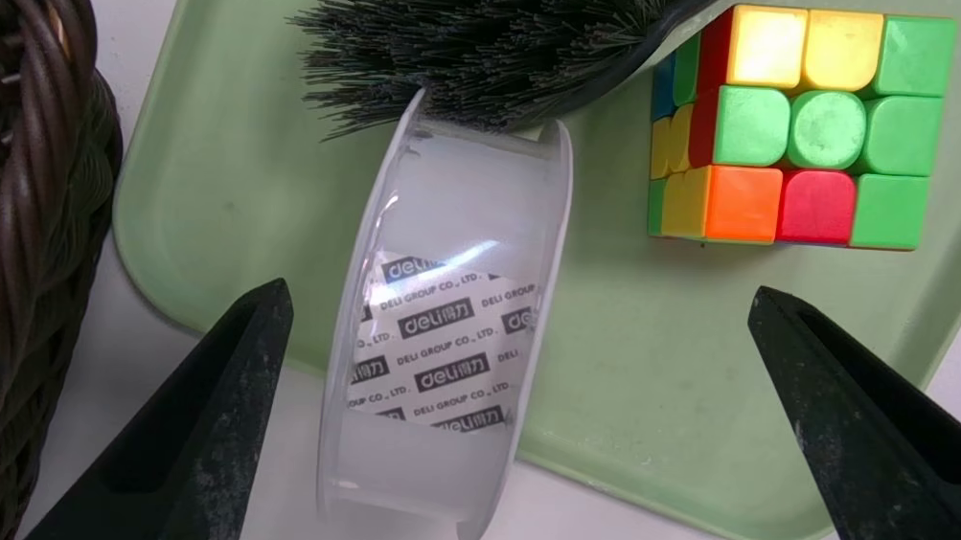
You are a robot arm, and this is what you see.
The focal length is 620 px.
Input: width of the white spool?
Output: ~36 millimeters
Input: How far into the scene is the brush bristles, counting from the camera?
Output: ~135 millimeters
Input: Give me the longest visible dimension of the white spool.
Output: ~82 millimeters
